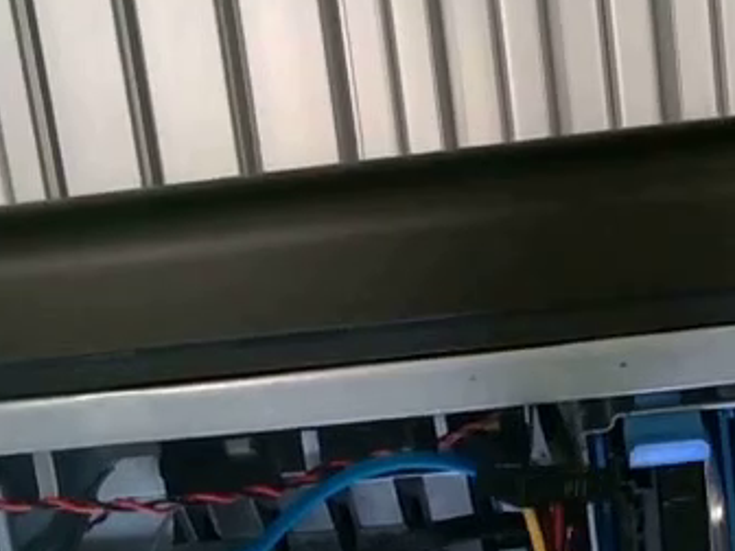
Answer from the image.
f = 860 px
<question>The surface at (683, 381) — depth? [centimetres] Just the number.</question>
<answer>15.3</answer>
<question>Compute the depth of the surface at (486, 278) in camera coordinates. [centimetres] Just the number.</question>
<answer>15.7</answer>
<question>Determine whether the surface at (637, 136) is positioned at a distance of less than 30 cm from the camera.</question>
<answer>yes</answer>
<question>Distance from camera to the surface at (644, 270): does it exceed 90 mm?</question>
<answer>yes</answer>
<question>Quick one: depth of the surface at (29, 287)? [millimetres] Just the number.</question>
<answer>176</answer>
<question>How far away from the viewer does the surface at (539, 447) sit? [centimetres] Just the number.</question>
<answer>23.0</answer>
